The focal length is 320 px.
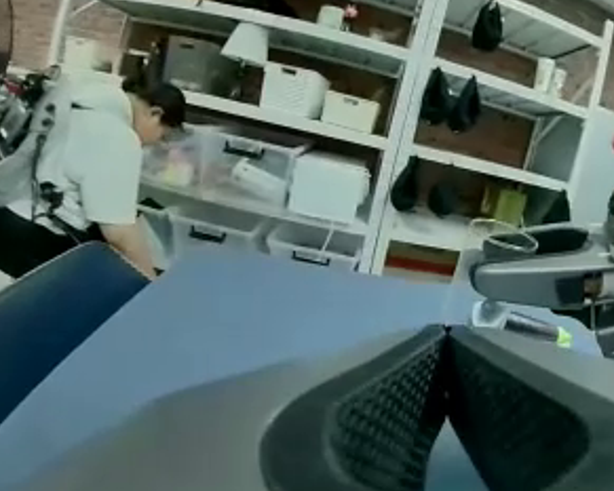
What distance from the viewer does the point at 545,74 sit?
108.6cm

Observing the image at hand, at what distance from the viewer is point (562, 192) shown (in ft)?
4.00

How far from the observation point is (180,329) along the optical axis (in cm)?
42.3

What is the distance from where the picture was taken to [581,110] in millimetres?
1068

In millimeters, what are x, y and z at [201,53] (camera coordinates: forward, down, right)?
(1353, -814, -531)

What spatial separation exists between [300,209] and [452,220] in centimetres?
95.4

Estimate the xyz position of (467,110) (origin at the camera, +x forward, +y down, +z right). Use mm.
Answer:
(1173, -584, 665)

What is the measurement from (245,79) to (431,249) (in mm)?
1507

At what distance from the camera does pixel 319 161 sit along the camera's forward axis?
138.3cm

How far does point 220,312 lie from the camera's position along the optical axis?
46.7 centimetres

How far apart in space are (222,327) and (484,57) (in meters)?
2.10

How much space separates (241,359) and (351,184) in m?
1.08

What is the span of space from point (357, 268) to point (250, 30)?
1.20m

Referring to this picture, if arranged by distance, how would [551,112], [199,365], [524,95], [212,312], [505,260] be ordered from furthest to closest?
1. [551,112]
2. [524,95]
3. [212,312]
4. [199,365]
5. [505,260]

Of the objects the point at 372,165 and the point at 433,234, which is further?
the point at 372,165

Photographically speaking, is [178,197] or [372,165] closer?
[178,197]

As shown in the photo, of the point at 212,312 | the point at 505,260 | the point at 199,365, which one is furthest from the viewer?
the point at 212,312

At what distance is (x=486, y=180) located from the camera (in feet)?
6.00

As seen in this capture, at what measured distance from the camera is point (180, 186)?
1546 mm

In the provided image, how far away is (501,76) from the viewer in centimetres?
160.4

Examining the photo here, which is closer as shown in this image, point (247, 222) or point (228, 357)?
point (228, 357)

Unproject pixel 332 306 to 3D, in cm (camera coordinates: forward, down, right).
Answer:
(51.9, 9.6, 3.7)

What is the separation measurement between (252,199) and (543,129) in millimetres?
1771
